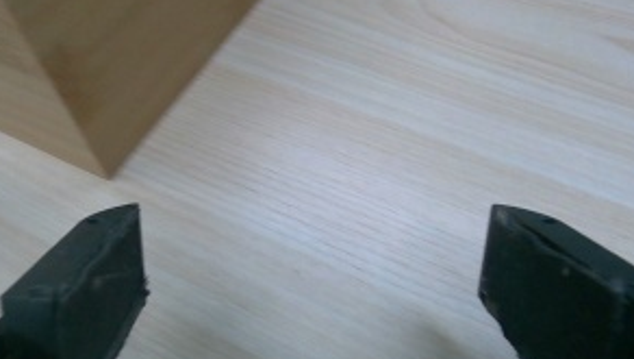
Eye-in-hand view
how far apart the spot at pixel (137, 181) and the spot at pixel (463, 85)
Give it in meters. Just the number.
0.108
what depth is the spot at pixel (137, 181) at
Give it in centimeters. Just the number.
13.5
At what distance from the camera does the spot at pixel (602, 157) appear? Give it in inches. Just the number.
5.8
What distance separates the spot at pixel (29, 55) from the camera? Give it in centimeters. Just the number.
9.7
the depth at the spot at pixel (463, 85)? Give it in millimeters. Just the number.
161
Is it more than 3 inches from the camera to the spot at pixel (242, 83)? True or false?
True
